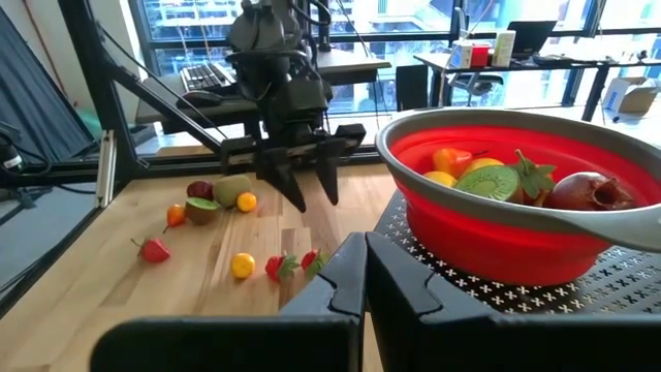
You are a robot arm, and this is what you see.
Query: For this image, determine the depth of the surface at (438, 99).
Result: 2.663 m.
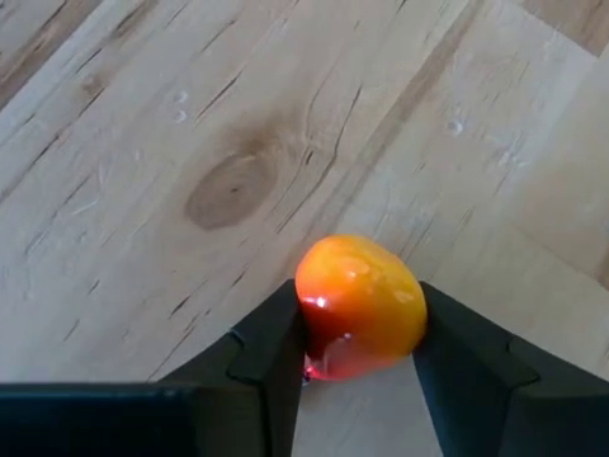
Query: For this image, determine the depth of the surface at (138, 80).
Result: 0.118 m.
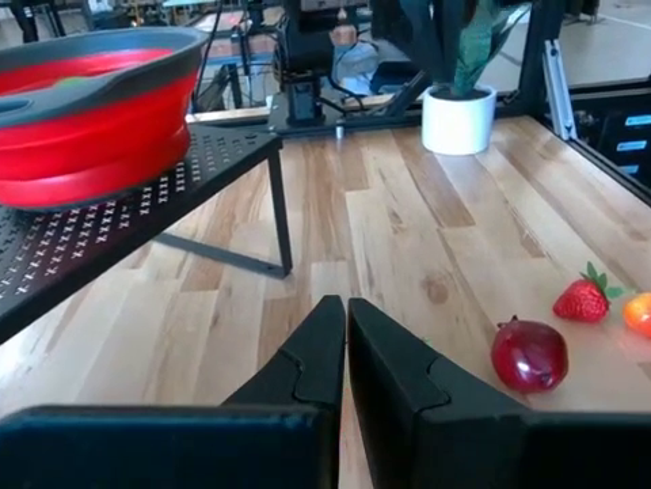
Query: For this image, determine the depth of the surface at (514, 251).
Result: 0.431 m.
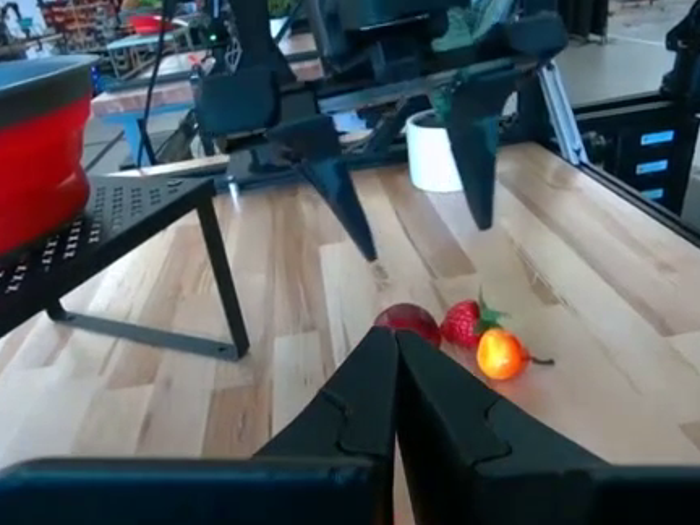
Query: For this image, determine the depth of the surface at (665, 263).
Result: 0.431 m.
